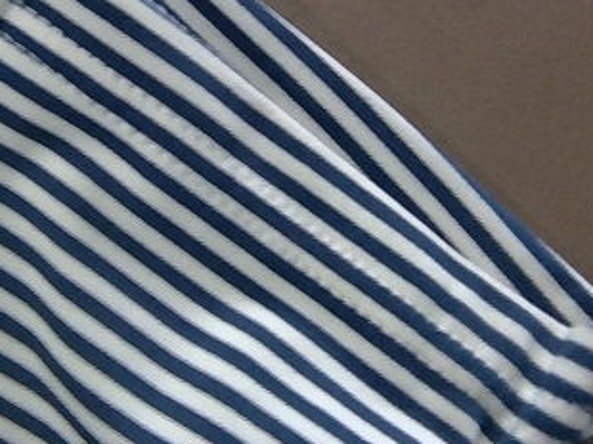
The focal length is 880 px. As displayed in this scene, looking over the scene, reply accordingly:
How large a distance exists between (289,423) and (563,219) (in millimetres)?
62

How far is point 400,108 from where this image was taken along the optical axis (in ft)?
0.542

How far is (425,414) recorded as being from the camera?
16.4cm

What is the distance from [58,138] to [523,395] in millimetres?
93

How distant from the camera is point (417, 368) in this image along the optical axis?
163 millimetres

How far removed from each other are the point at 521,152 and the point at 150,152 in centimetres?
6.8

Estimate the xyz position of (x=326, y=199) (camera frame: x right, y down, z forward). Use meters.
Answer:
(0.005, -0.004, 0.162)

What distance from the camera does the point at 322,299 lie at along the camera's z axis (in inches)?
6.35

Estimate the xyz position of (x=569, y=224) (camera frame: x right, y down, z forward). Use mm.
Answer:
(49, 0, 169)

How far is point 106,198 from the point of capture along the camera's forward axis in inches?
6.07

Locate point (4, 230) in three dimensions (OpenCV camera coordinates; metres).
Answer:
(-0.052, 0.002, 0.153)

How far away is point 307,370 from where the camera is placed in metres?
0.160

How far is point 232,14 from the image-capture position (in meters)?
0.161

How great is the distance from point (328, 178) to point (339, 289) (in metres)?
0.020

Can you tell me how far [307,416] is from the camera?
158mm

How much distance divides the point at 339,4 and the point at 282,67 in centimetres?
1.6

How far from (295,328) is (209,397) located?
0.064ft

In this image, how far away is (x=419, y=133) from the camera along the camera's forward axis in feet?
0.544
